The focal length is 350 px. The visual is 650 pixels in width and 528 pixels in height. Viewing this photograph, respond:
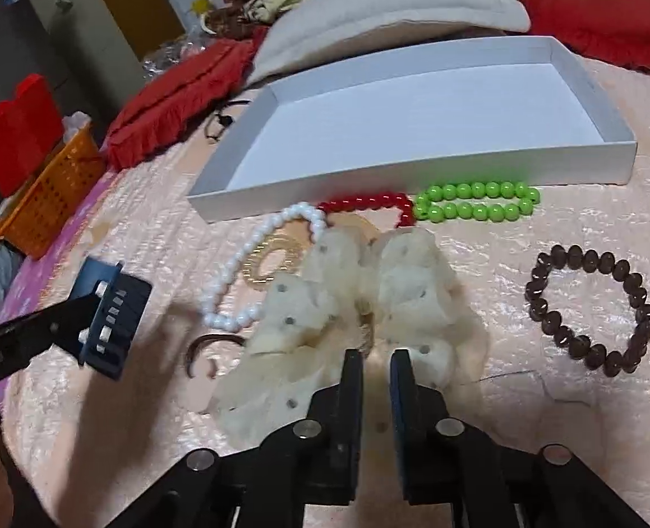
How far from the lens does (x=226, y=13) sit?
868 mm

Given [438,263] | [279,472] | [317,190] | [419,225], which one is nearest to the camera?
[279,472]

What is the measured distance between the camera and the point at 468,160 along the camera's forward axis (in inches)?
7.16

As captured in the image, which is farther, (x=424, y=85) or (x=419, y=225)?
(x=424, y=85)

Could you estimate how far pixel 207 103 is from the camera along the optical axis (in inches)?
17.33

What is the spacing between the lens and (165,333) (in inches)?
9.16

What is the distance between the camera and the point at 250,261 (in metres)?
0.24

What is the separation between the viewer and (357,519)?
116mm

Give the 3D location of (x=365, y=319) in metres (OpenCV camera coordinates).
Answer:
(0.018, 0.025, 0.154)

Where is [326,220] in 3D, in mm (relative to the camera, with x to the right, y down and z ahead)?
(1, -30, 237)

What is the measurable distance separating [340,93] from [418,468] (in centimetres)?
38.4

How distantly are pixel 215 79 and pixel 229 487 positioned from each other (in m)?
0.53

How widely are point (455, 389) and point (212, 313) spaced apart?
0.532 ft

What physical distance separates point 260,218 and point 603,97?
0.941 feet

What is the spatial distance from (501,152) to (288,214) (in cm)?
14.8

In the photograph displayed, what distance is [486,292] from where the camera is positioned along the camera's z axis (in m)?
0.16

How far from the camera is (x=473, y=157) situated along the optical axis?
0.18 meters

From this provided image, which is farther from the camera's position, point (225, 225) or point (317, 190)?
point (225, 225)

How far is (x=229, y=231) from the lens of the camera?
27.6 cm

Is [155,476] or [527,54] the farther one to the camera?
[527,54]

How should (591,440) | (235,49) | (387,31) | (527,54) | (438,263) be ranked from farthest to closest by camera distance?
(235,49)
(387,31)
(527,54)
(438,263)
(591,440)

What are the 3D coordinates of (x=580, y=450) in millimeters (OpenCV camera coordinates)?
(100, 76, 96)
